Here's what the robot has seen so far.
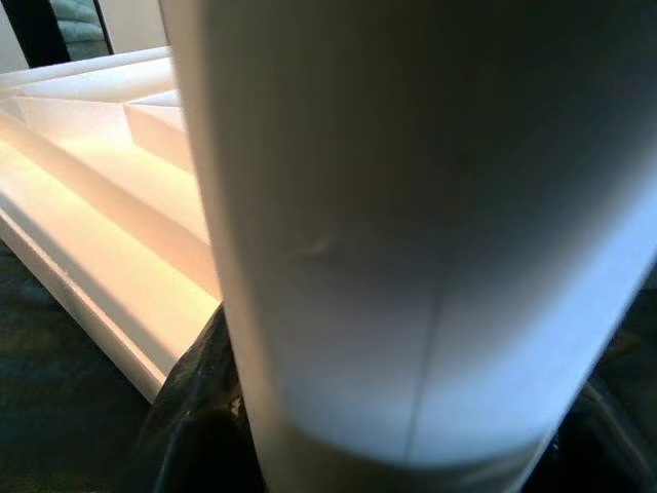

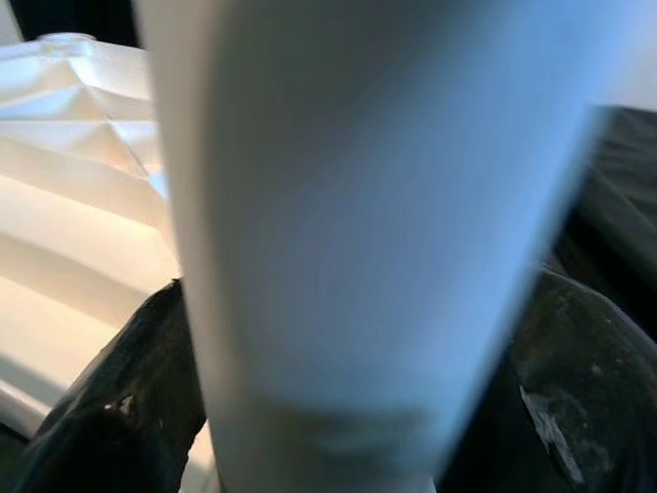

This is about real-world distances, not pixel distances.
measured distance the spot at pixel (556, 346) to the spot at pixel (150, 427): 66 mm
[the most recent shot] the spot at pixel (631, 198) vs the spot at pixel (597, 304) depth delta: 164 mm
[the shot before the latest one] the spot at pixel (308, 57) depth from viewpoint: 43 mm
